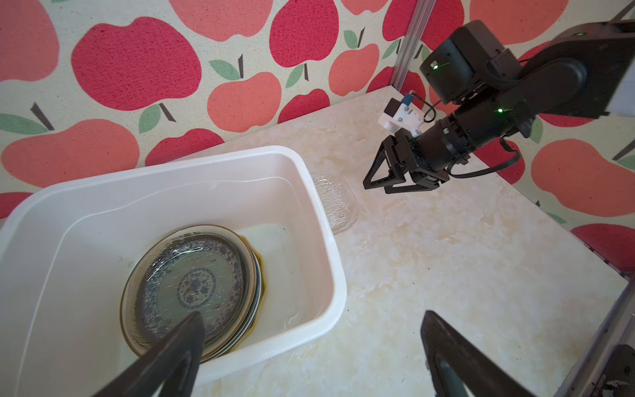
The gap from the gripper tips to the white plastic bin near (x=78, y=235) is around 36.6 cm.
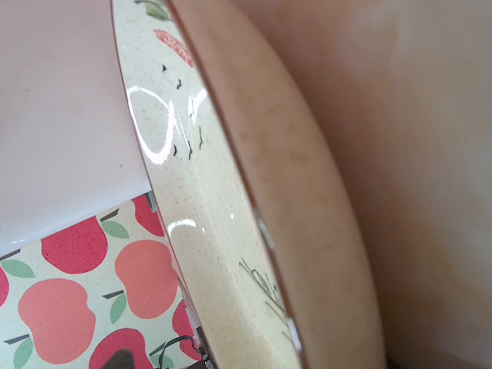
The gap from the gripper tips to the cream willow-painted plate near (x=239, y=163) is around 6.7 cm.
